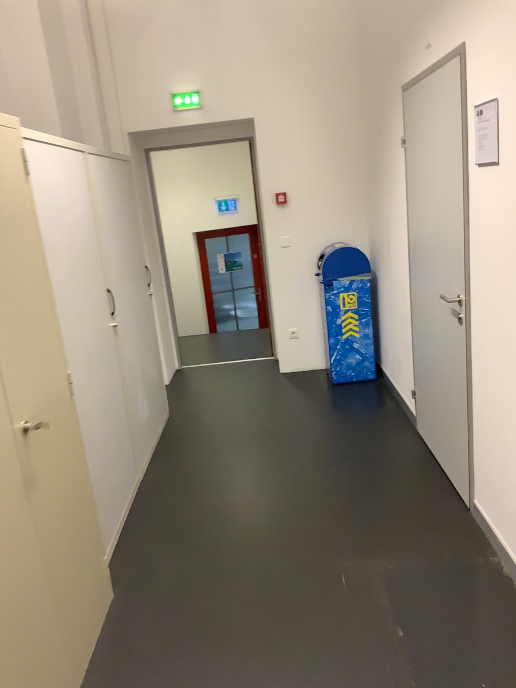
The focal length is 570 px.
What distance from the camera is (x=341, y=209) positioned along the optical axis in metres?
4.69

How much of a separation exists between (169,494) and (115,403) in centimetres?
58

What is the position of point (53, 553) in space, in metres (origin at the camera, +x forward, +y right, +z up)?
(1.85, -0.66, -0.70)

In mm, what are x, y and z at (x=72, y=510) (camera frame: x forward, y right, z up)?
(2023, -652, -616)

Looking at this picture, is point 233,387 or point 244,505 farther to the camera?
point 233,387

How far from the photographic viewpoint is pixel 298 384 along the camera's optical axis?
4.68 metres

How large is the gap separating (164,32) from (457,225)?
306cm

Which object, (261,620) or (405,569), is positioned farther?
(405,569)

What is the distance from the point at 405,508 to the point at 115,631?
1.42 metres

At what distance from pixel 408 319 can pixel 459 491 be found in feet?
3.38

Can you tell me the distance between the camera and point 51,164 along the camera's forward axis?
2.37 metres

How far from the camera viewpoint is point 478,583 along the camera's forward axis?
2.22m

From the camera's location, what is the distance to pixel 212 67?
4410mm

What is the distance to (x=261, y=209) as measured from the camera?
4.69 meters

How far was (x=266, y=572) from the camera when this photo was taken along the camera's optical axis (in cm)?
241

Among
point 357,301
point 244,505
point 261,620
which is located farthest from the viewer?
point 357,301

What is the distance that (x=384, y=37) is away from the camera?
3.47 m

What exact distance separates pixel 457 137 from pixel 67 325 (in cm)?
175

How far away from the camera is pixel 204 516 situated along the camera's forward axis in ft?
9.47

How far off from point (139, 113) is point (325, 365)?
2.56 meters

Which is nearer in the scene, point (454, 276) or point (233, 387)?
point (454, 276)

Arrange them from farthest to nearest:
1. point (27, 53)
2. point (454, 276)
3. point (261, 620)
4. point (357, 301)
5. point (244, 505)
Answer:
point (357, 301) > point (27, 53) > point (244, 505) > point (454, 276) > point (261, 620)

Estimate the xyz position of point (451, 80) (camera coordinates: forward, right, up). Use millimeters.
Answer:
(2256, 768, 1010)
